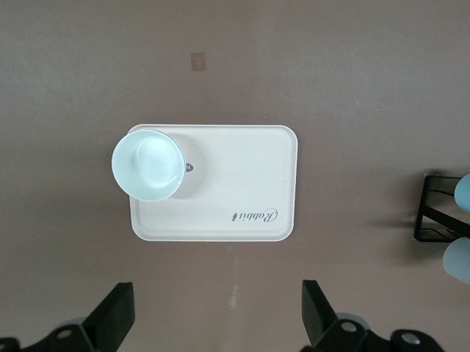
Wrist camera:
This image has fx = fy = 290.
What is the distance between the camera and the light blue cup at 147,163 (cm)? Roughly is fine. 51
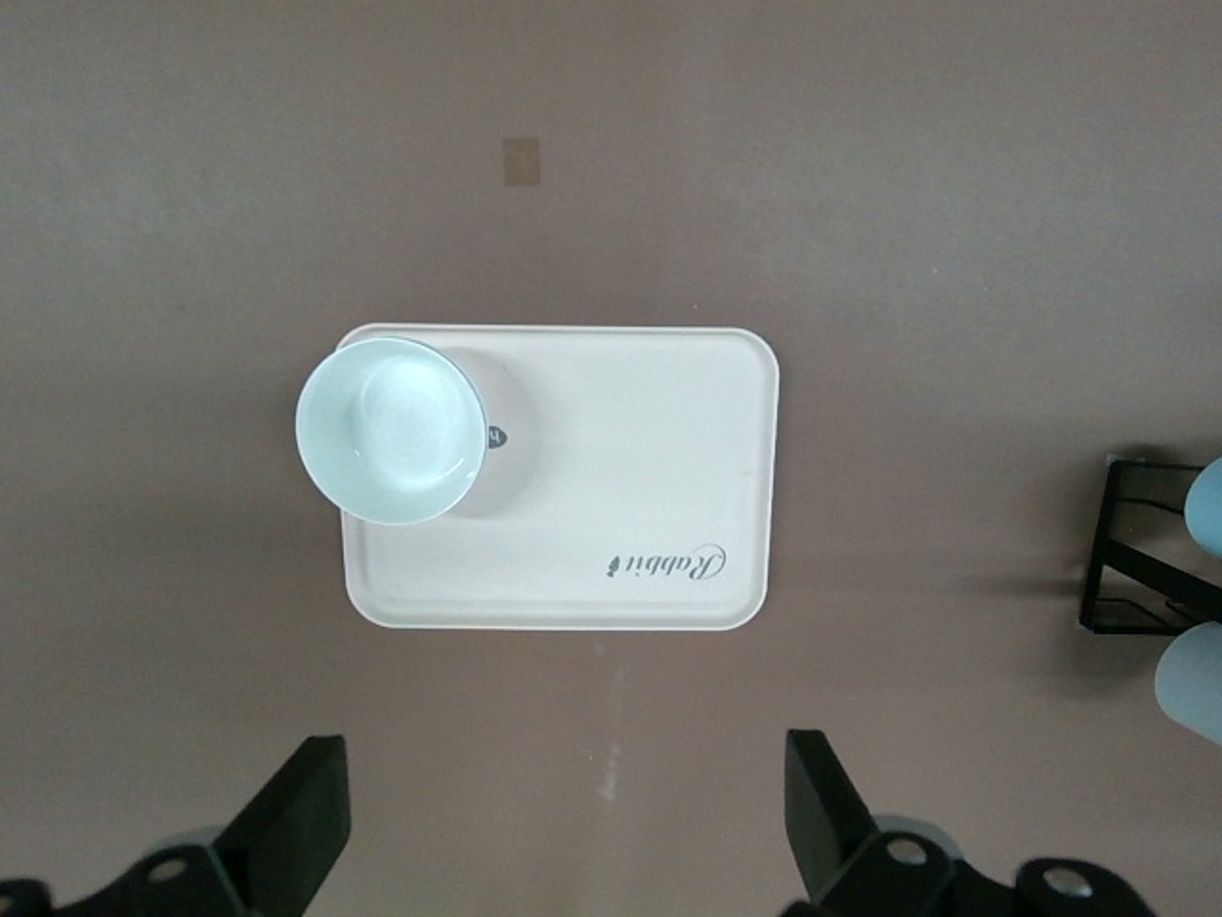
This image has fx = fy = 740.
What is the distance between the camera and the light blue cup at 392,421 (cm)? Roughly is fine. 51
